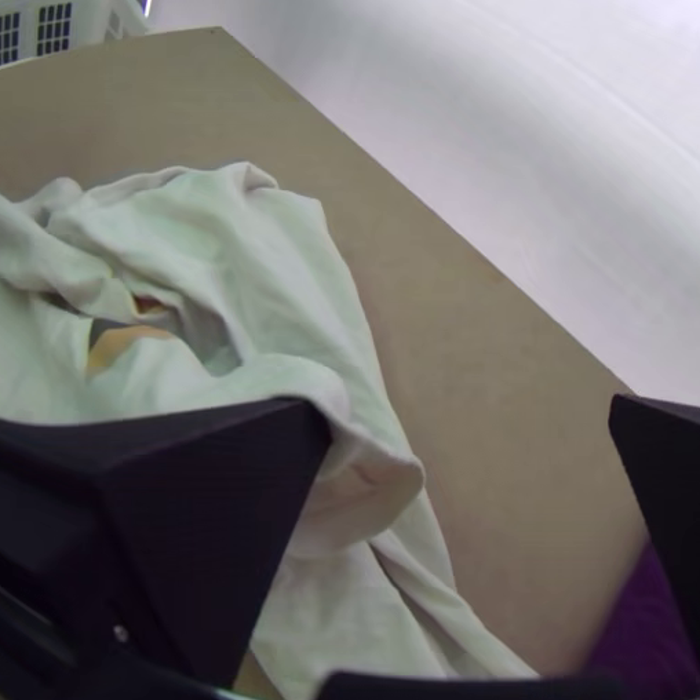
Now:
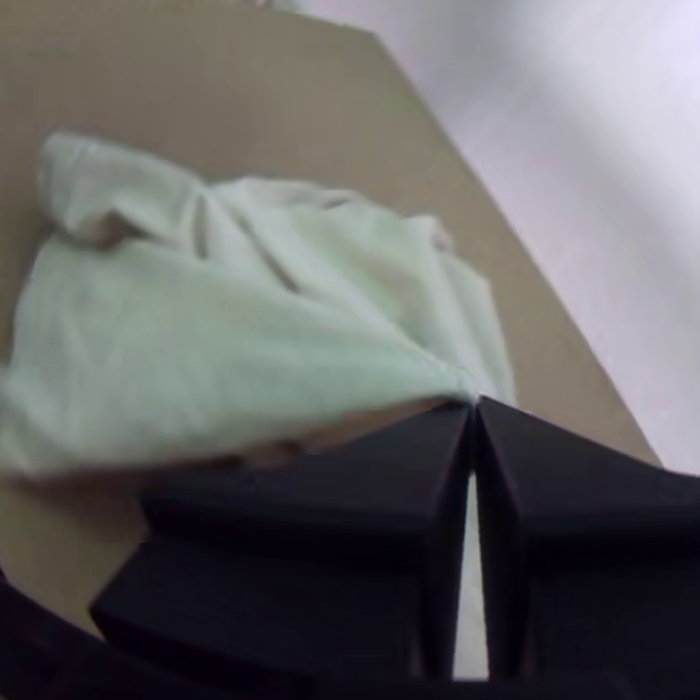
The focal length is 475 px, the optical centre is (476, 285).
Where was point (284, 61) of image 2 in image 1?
[134, 79]
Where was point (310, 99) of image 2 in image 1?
[159, 103]
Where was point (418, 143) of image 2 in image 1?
[263, 107]
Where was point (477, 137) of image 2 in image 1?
[324, 83]
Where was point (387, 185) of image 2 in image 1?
[235, 150]
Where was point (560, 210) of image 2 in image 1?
[408, 121]
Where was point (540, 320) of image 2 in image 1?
[399, 222]
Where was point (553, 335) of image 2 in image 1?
[415, 232]
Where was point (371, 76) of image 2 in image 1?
[215, 64]
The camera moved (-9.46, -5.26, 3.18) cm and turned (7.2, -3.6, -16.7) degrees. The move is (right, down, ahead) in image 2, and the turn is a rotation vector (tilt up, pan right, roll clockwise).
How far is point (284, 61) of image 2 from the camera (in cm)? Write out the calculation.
Same point in image 1: (134, 79)
Lens distortion: too large to triangulate
Estimated depth ≈ 44.7 cm
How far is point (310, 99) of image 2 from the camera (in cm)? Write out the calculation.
Same point in image 1: (159, 103)
Lens distortion: too large to triangulate
Estimated depth ≈ 43.2 cm
